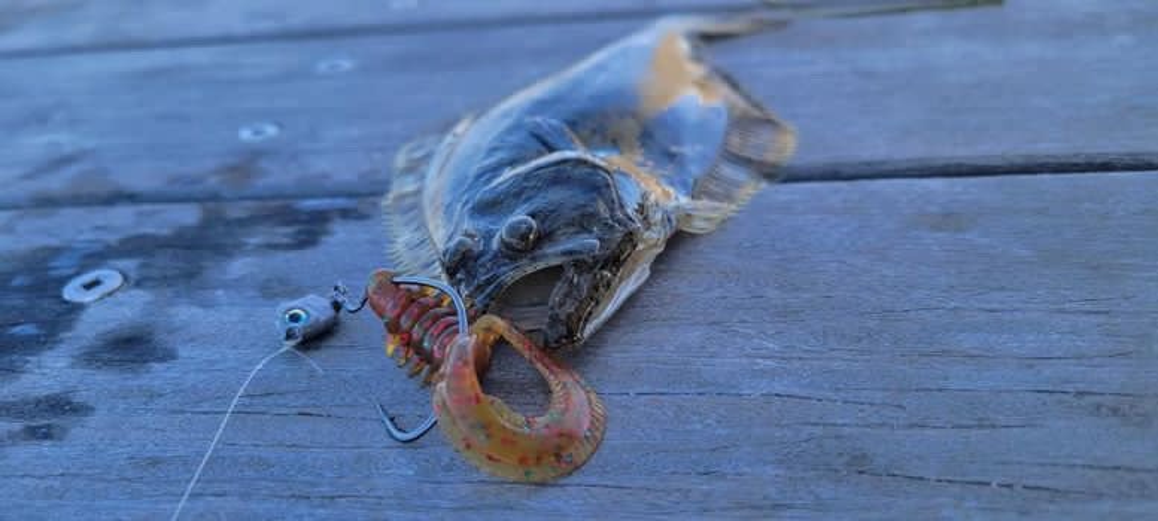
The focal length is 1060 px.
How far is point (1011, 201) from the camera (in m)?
0.243
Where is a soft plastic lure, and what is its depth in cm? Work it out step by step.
Location: (468, 399)
Opposite edges: (370, 286), (584, 462)
Span in the image = √((584 − 370)² + (462 − 286)²) = 277 px
Real span ≈ 4.9 cm
Distance from the camera = focal length × real span / span in the image = 1060 × 4.9 / 277 = 18.8 cm
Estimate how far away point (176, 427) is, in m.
0.199
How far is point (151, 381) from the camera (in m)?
0.211
